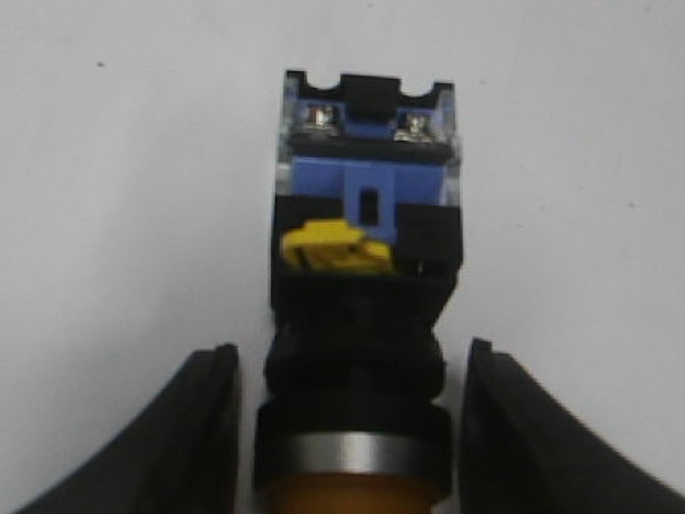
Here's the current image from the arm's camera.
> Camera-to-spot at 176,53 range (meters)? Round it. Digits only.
0.17
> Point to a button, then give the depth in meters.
365,206, 0.12 metres
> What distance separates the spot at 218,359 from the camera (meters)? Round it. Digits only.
0.12
